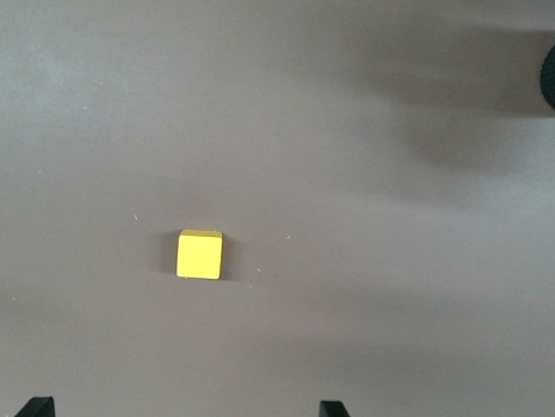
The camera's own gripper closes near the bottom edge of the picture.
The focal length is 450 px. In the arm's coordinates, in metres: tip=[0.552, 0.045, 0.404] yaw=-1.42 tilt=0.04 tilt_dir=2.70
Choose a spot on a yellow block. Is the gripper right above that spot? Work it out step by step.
Yellow block: pixel (199, 249)
Where the gripper would land: (216, 252)
Offset right in the image ≈ -0.020 m
Offset up in the image ≈ 0.004 m
Image right, in the arm's axes = (cos(yaw), sin(yaw)) = (cos(-1.42), sin(-1.42)) = (0.150, -0.989)
Image up, in the arm's axes = (-sin(yaw), cos(yaw)) = (0.989, 0.150)
Move = offset right × image right + offset up × image up = -0.020 × (0.150, -0.989) + 0.004 × (0.989, 0.150) = (0.001, 0.020) m
New position = tip + move = (0.552, 0.045) + (0.001, 0.020) = (0.553, 0.065) m
Length of the move = √(0.001² + 0.020²) = 0.02002 m
Lined up (within 0.02 m)? 0.02002 ≥ 0.02, so no
